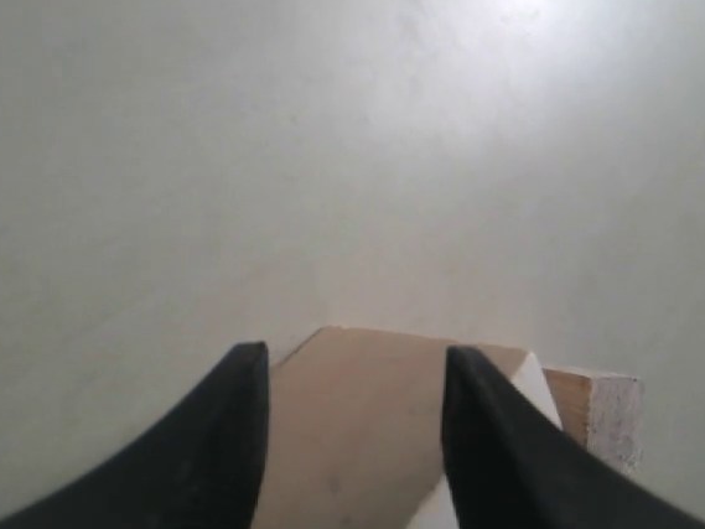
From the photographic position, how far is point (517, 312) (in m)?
0.285

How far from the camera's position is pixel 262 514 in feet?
0.416

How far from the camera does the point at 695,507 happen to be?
17.17 inches

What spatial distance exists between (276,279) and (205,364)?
0.110ft

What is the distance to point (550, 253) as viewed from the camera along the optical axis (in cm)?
30.5

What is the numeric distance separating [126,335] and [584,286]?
0.248 meters

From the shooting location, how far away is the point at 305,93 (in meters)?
0.196

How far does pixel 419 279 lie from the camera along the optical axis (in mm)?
238

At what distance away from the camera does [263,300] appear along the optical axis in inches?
7.42

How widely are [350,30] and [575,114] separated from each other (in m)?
0.163

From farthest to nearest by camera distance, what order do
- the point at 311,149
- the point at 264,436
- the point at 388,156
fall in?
the point at 388,156
the point at 311,149
the point at 264,436

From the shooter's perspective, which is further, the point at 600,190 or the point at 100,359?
the point at 600,190

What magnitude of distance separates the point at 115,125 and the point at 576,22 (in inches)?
10.16

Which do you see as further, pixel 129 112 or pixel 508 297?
pixel 508 297

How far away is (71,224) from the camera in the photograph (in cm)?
14.9

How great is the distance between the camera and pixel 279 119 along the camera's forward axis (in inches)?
7.45

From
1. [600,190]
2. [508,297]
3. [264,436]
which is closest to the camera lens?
[264,436]

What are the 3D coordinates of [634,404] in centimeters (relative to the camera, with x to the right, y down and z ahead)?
(11.5, 5.7, 25.4)

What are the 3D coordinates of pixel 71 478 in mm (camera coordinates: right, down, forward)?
(-68, 51, 153)

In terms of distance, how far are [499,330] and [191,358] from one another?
5.96 inches

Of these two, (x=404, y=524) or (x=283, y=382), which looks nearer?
(x=404, y=524)

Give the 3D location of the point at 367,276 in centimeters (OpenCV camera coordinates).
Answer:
(0.5, 0.4, 21.9)
